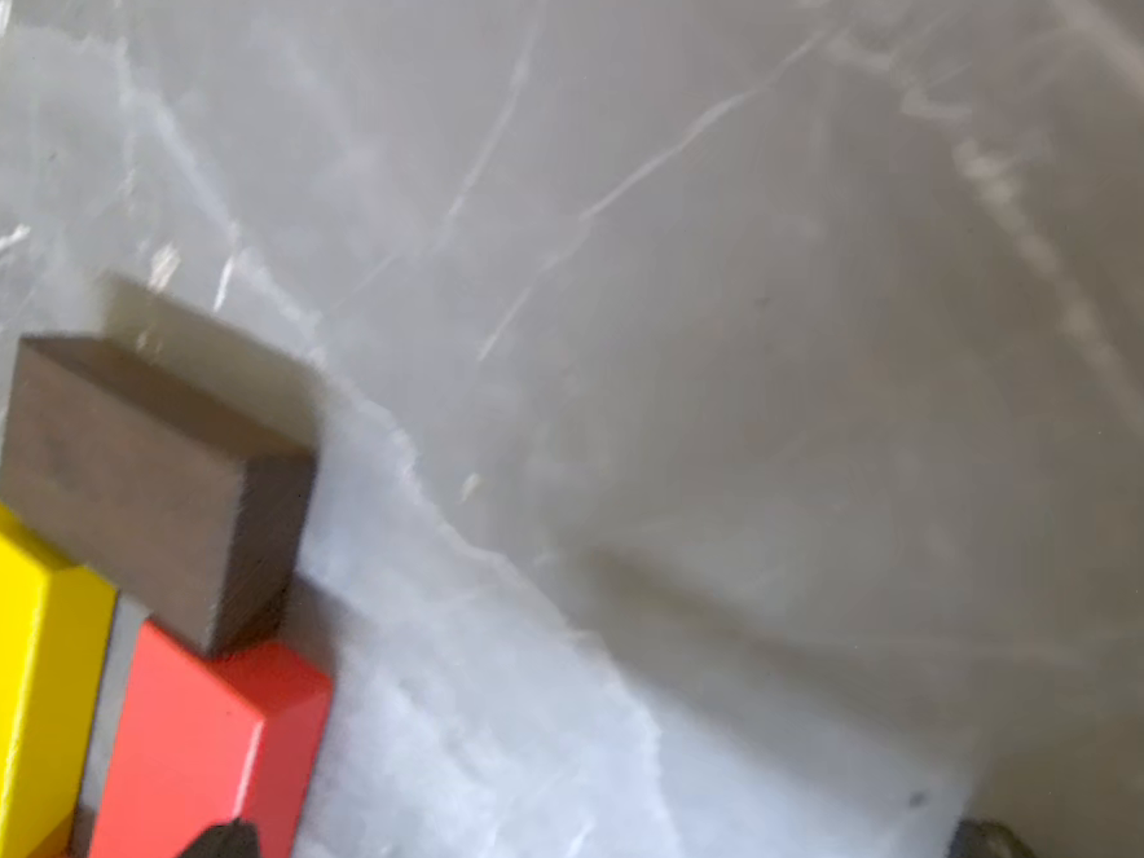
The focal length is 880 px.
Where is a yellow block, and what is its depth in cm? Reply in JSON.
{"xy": [27, 605], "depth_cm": 15.1}
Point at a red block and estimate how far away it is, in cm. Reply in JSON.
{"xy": [216, 722], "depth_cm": 12.9}
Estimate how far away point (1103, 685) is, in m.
0.09
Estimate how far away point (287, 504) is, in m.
0.14
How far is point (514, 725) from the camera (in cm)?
12.3
